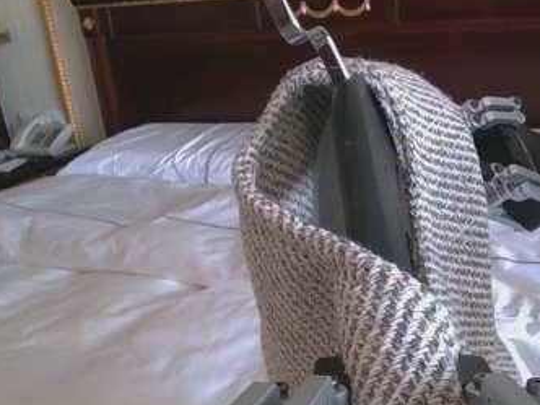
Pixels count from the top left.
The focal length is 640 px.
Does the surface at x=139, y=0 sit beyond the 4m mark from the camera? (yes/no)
No
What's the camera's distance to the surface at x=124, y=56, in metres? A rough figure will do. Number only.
2.50
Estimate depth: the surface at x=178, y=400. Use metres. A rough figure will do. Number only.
0.95
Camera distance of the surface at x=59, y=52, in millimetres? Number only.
2693
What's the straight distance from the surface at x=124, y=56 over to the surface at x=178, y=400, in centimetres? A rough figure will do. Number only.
180
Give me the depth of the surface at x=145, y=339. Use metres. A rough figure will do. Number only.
1.12
